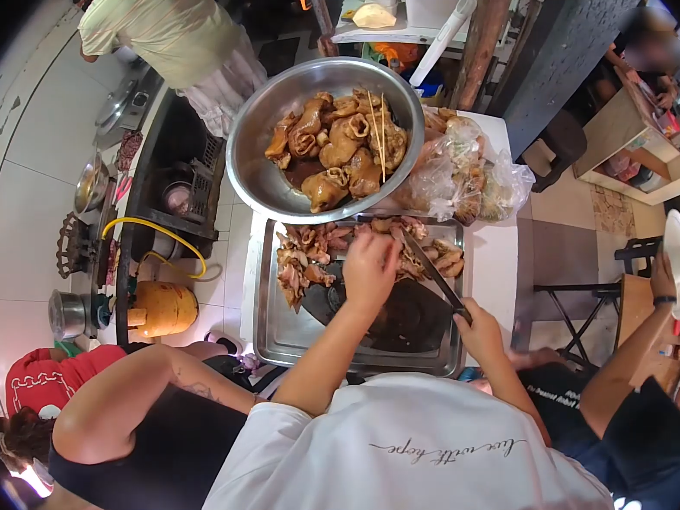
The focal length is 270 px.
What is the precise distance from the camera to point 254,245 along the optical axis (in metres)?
0.588

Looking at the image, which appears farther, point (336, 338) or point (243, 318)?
point (243, 318)

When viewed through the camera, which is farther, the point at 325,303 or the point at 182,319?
the point at 182,319

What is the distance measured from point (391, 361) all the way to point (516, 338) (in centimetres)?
101.6

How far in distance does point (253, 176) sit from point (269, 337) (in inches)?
14.15

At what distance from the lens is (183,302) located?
126.2 centimetres

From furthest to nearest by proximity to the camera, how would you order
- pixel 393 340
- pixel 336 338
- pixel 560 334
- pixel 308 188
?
1. pixel 560 334
2. pixel 308 188
3. pixel 393 340
4. pixel 336 338

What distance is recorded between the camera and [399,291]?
1.673 ft

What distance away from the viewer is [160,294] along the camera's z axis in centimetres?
110.1

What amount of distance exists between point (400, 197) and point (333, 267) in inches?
7.71

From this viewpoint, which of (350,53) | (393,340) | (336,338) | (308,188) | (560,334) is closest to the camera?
(336,338)

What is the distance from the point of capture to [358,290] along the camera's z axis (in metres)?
0.371

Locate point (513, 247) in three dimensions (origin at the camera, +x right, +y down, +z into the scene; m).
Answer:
(0.371, -0.020, 0.478)

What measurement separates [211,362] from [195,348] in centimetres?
102.1

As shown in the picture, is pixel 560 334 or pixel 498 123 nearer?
pixel 498 123

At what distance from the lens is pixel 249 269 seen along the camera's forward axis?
0.579m

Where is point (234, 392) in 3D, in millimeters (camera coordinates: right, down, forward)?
(-191, 240, 398)

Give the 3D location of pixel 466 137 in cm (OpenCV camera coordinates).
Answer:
(25.1, -24.2, 45.2)

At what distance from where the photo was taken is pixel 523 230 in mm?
1176

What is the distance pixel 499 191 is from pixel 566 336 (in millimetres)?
1157

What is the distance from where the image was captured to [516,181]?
0.385 meters

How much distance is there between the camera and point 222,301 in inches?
55.61

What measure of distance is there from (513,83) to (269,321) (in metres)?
0.858
